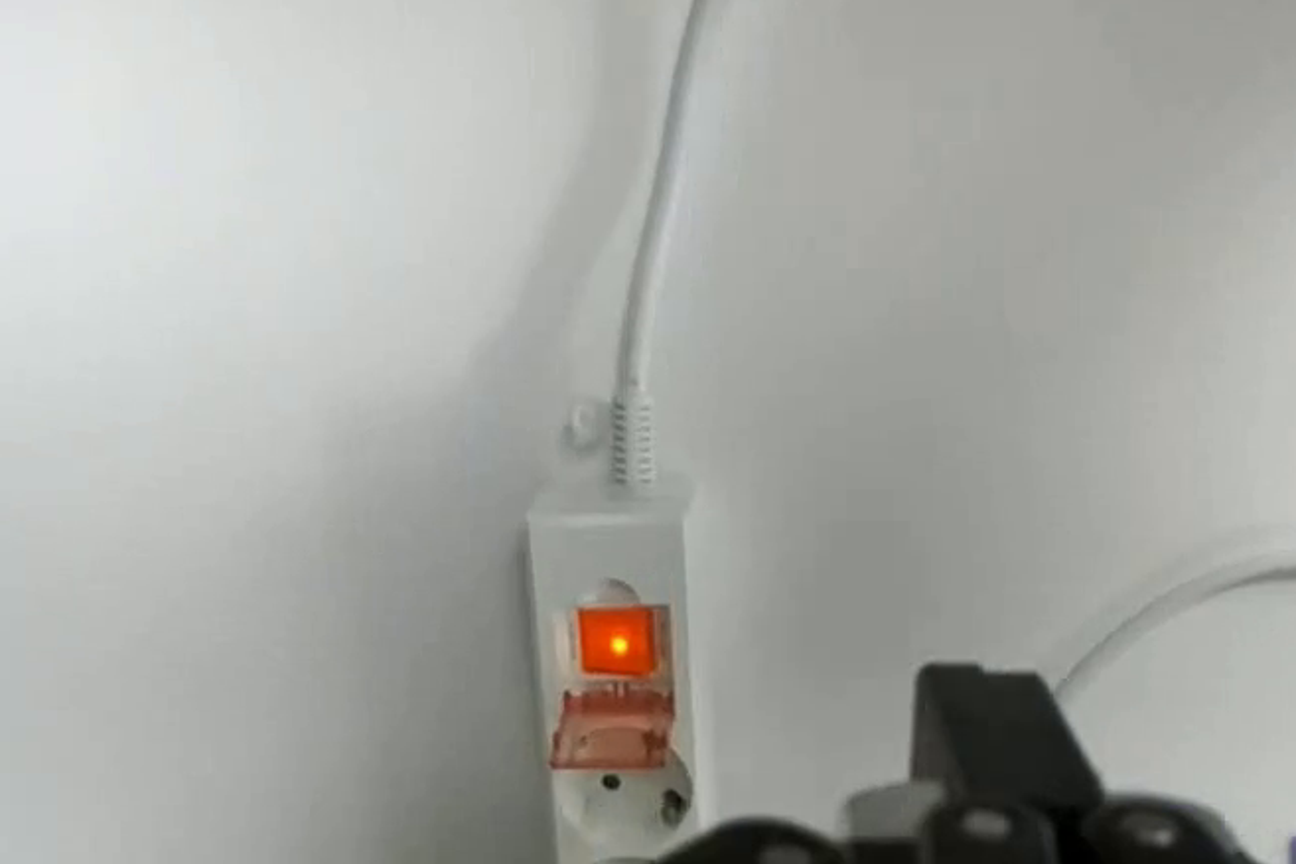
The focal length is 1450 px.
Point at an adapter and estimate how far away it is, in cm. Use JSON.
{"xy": [610, 547], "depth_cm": 40.0}
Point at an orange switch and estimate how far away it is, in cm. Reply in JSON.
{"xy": [618, 632], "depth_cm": 41.0}
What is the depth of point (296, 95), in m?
0.402
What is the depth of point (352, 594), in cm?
45.3
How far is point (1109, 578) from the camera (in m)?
0.438
